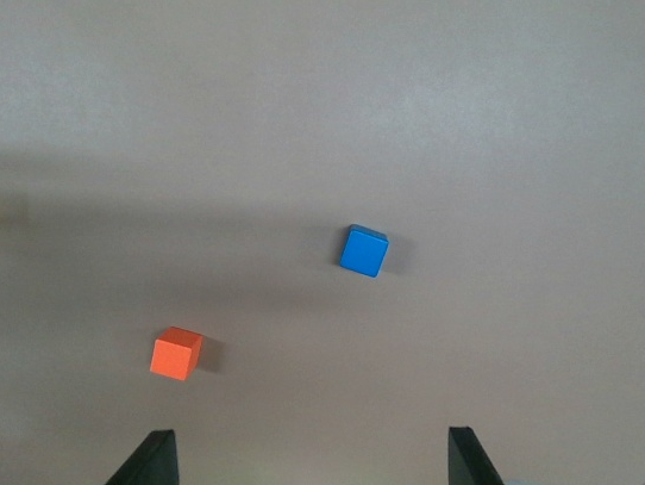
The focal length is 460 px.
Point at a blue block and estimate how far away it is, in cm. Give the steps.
Position in the image: (365, 250)
Opposite edges: (357, 272), (371, 230)
Span in pixels = sqrt((371 - 357)^2 + (272 - 230)^2) = 44 px
Real span ≈ 5.5 cm
Depth = focal length * real span / span in pixels = 460 * 5.5 / 44 = 57.5 cm
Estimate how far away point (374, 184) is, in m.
0.60
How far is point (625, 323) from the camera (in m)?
0.63
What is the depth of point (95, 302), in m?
0.65
